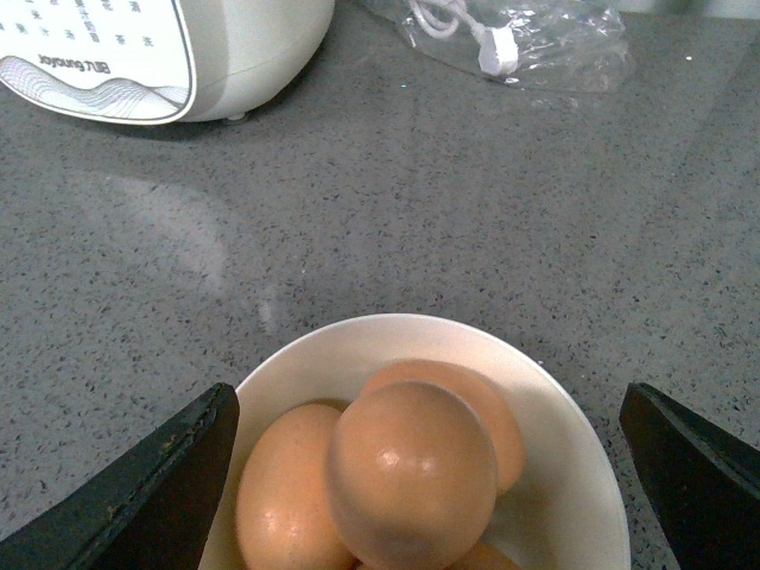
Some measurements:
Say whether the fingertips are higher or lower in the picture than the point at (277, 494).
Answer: In the picture, the fingertips appear higher than the point at (277, 494).
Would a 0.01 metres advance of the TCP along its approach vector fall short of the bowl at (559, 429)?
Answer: yes
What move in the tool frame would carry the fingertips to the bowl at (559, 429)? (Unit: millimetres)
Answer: It's 45 millimetres to the right, 36 millimetres down and 25 millimetres forward.
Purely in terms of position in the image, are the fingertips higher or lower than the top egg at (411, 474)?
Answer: In the image, the fingertips appear higher than the top egg at (411, 474).
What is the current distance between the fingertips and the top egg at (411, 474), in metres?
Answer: That's about 0.016 metres.
